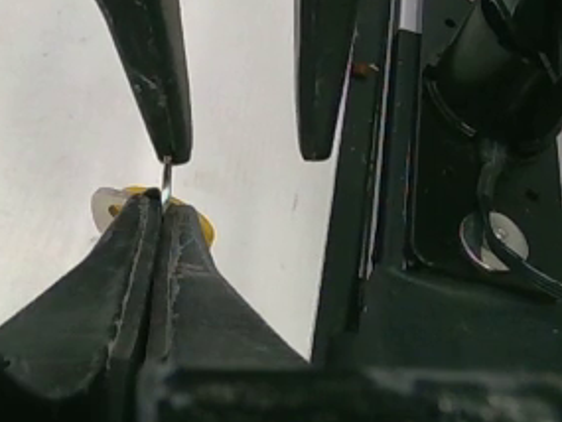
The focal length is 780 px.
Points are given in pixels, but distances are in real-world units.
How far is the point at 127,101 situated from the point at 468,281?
0.169 meters

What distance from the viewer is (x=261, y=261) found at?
0.326m

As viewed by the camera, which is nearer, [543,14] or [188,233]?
[188,233]

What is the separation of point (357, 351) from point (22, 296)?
13.3 centimetres

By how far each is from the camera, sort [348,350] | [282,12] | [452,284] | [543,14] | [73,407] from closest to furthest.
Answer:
[73,407]
[543,14]
[348,350]
[452,284]
[282,12]

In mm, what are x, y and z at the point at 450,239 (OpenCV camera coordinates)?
(71, 11, 344)

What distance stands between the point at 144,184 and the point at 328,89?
202 mm

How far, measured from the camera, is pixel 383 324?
1.069 ft

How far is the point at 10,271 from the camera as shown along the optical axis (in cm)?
29.6

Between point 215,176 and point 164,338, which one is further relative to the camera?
point 215,176

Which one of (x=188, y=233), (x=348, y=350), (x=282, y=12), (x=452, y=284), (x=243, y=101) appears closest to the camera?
(x=188, y=233)

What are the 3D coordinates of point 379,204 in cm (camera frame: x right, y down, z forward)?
(4.4, -0.4, 36.2)

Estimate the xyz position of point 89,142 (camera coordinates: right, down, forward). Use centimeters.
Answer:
(-8.4, -3.0, 33.5)

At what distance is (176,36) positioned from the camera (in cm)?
14.0

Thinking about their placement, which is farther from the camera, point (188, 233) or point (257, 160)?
point (257, 160)

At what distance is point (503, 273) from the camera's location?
0.343 m

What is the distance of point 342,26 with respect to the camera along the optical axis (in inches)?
5.15

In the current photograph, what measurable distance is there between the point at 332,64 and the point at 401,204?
22.6 centimetres

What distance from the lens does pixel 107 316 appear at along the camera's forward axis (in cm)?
8.9

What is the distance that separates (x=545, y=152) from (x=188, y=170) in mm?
171

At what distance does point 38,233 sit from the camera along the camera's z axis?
307 mm

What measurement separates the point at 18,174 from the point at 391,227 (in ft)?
0.535

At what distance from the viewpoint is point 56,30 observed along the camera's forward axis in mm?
363
